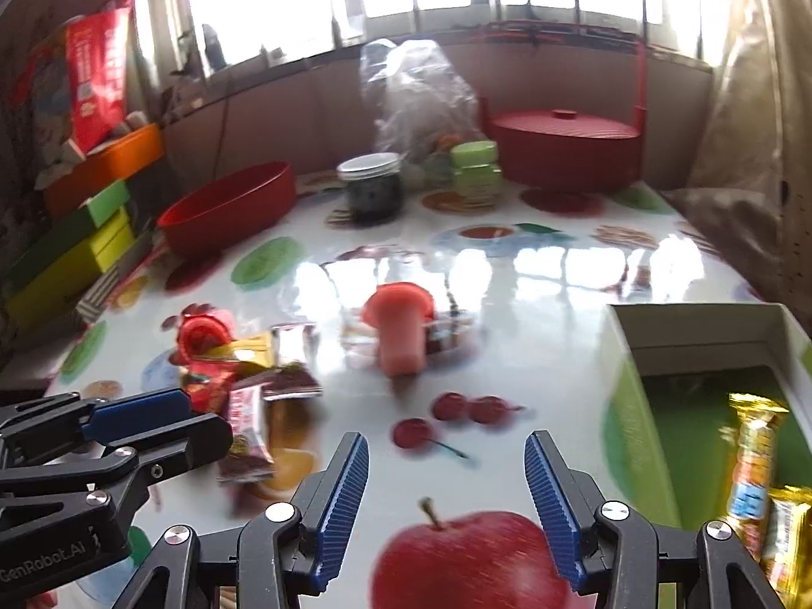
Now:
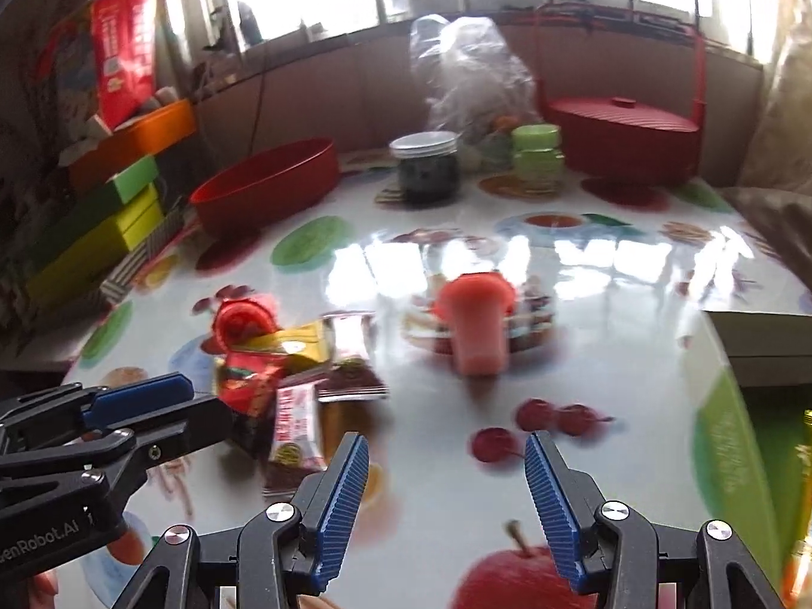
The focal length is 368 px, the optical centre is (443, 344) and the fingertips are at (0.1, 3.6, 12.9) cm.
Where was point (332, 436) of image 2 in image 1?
[277, 429]
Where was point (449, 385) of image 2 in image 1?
[376, 383]
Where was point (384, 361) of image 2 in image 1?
[321, 364]
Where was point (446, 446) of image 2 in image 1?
[372, 436]
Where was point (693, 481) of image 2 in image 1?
[604, 462]
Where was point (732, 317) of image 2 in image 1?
[641, 309]
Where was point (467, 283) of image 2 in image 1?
[389, 293]
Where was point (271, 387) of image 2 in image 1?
[225, 389]
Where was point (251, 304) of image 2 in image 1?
[209, 318]
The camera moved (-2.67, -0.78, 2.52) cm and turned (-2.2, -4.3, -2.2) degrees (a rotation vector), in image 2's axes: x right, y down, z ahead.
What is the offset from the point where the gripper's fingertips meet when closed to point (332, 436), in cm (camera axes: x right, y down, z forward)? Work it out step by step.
Match in image 1: (277, 429)
Lens distortion: too large to triangulate
Estimated depth ≈ 17.5 cm
Right of the camera ≈ -5.6 cm
Down from the camera ≈ 4.6 cm
From the fingertips = (right, down, depth) - fingertips = (-5.6, 4.6, 17.5) - (0.1, 3.6, 12.9) = (-5.7, 1.0, 4.6) cm
Between the fingers? no
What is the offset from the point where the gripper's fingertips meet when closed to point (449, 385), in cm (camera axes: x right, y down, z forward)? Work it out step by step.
Match in image 1: (376, 383)
Lens distortion: small
With the camera's turn undone = (376, 383) rotated by (2.2, 4.3, 2.2) degrees = (403, 366)
Disparity in x = 403 - 449 = -46 px
Pixels from centre = 403 - 443 = -40 px
Depth = (focal length * move right - pixels from centre * move ahead) / disparity = (368 * (-2.67) - (-40) * 2.52) / (-46) = (-982.56 - (-100.8)) / (-46) = -881.76 / (-46) = 19.2 cm
Right of the camera = (x - centre x) * depth / focal length = (449 - 443) * 19.2 / 368 = 0.3 cm
Down from the camera = (y - centre y) * depth / focal length = (385 - 344) * 19.2 / 368 = 2.1 cm
From the fingertips = (right, down, depth) - fingertips = (0.3, 2.1, 19.2) - (0.1, 3.6, 12.9) = (0.2, -1.5, 6.3) cm
Between the fingers? no
